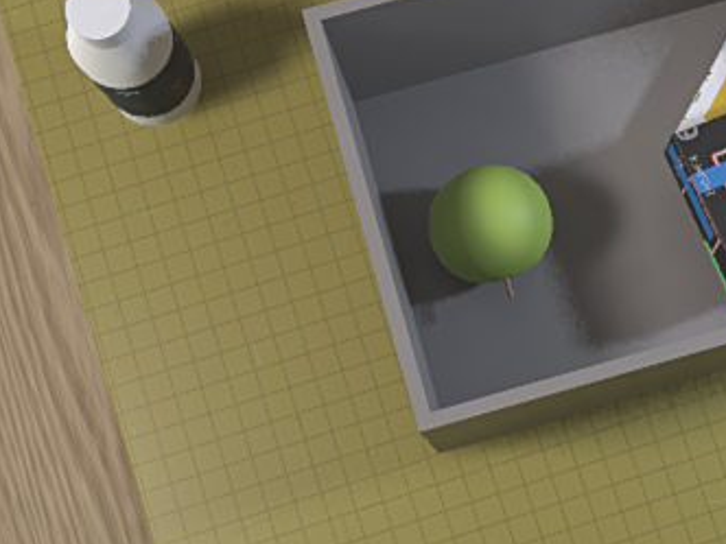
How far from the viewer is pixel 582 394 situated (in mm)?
653

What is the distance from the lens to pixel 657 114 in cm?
75.7

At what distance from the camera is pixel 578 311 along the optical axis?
0.741 metres

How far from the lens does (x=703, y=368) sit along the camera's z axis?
2.249 ft

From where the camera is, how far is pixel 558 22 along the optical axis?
0.738 meters

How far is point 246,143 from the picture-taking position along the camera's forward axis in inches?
30.86

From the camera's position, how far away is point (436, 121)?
77.1 cm
